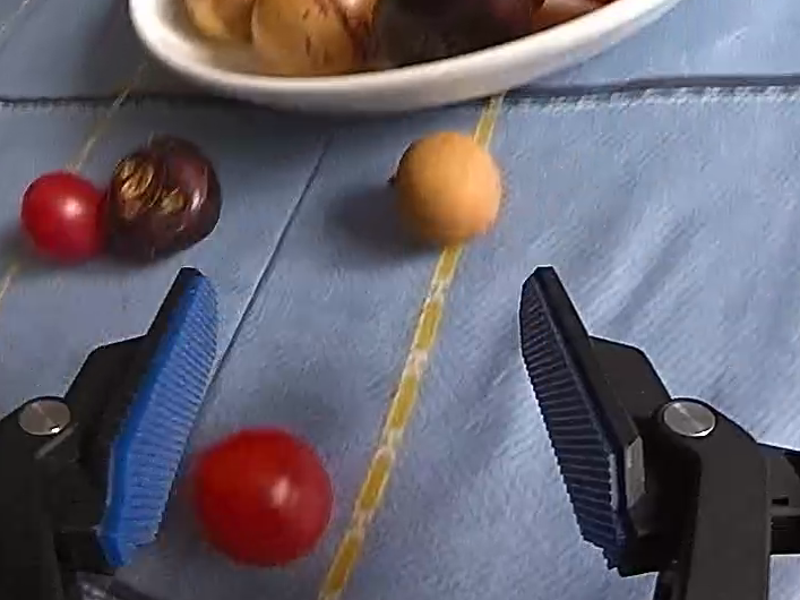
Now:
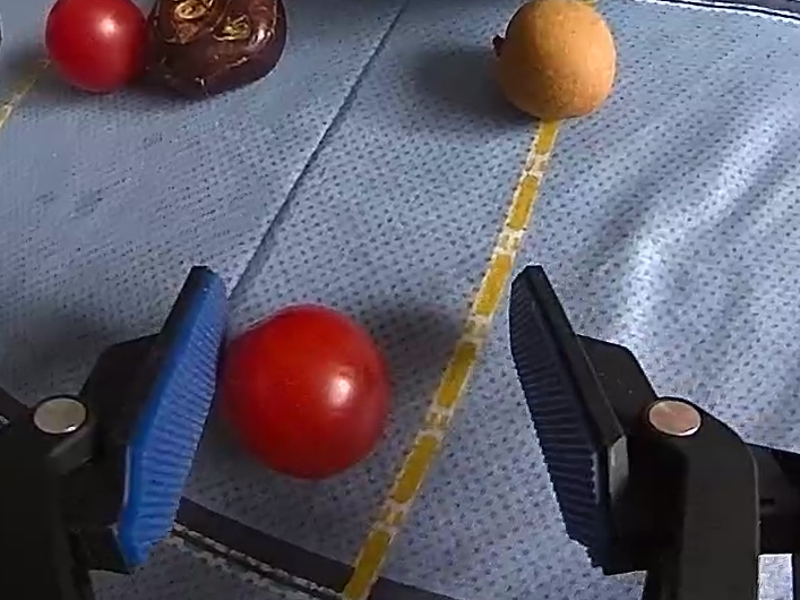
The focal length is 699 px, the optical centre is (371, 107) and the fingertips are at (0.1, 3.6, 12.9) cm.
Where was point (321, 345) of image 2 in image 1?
[265, 455]
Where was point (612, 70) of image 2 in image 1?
[498, 192]
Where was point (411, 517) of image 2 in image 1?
out of view
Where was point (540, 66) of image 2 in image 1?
[421, 206]
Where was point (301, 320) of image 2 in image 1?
[246, 438]
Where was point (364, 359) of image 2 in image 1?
[302, 466]
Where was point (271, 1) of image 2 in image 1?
[202, 170]
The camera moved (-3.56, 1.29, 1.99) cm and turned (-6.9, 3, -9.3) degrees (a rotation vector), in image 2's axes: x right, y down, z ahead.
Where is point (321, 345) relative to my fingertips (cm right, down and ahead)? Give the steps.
In image 1: (265, 455)
Lens distortion: too large to triangulate
Depth by eye ≈ 10.9 cm
Right of the camera ≈ -0.8 cm
Down from the camera ≈ 3.9 cm
From the fingertips = (right, down, depth) - fingertips = (-0.8, 3.9, 10.9) - (0.1, 3.6, 12.9) = (-0.9, 0.3, -2.0) cm
If I closed now, would that point be between the fingertips? yes
